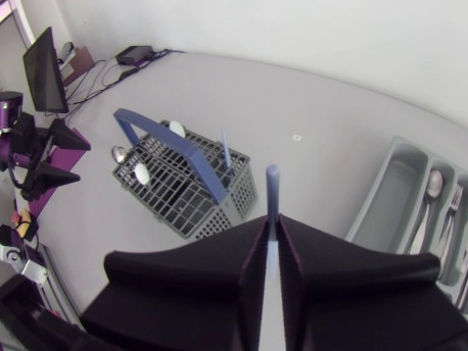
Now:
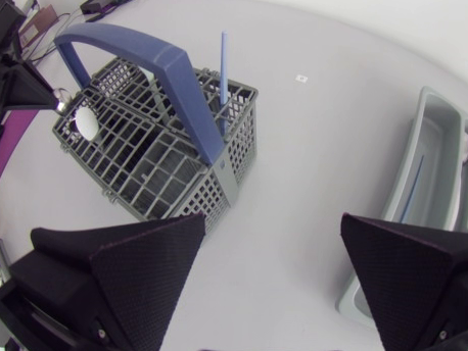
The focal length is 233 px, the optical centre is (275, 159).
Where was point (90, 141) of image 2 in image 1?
[144, 185]
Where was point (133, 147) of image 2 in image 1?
[173, 191]
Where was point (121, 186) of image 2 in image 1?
[165, 213]
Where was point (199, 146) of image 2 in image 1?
[212, 194]
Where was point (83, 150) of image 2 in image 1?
[139, 190]
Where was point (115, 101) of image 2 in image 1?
[160, 160]
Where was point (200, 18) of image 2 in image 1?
[220, 82]
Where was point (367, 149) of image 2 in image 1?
[343, 191]
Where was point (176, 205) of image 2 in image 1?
[197, 226]
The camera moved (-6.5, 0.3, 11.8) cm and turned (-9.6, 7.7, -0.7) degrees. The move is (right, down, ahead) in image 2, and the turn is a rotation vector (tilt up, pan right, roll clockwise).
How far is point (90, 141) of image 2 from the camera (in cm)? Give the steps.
In image 1: (144, 185)
Lens distortion: too large to triangulate
Depth ≈ 17.3 cm
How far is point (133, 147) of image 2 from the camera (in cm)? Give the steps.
In image 1: (173, 191)
Lens distortion: too large to triangulate
Depth ≈ 17.2 cm
